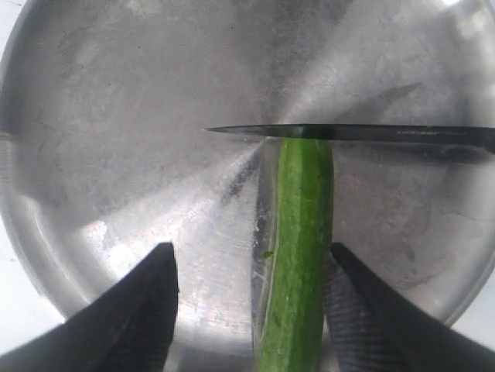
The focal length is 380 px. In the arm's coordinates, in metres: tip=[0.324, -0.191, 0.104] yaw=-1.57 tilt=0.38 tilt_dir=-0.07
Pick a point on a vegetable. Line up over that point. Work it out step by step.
Vegetable: at (298, 256)
Spot straight below the gripper: (245, 232)
Offset right in the picture ≈ 0.021 m
Offset up in the picture ≈ -0.004 m
Picture right, in the arm's axes = (cos(yaw), sin(yaw)) = (cos(-1.57), sin(-1.57)) = (0.001, -1.000)
Picture up, in the arm's axes = (-sin(yaw), cos(yaw)) = (1.000, 0.001)
Move = offset right × picture right + offset up × picture up = 0.021 × (0.001, -1.000) + (-0.004) × (1.000, 0.001) = (-0.004, -0.021) m
New position = tip + move = (0.324, -0.191) + (-0.004, -0.021) = (0.320, -0.212) m
Distance to move = √((-0.004)² + (-0.021)²) = 0.021 m
Lined up before moving (within 0.02 m)? 0.021 ≥ 0.02, so no
